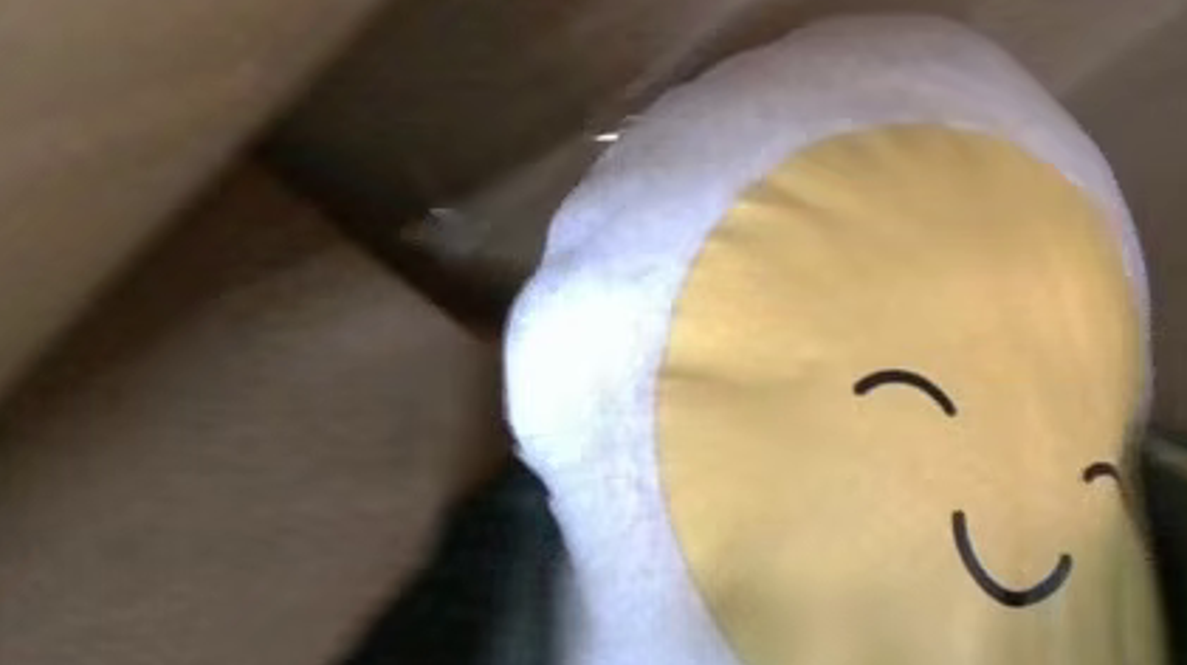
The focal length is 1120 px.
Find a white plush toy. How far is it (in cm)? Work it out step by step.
Location: (827, 356)
Opposite edges: (568, 542), (1133, 508)
Size in the image = √((1133 - 568)² + (542 - 508)²) = 566 px
Physical size ≈ 4.5 cm
Depth = focal length × physical size / size in the image = 1120 × 4.5 / 566 = 8.9 cm
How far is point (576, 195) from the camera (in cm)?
9.9
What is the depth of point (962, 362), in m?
0.09
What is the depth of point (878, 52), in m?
0.10
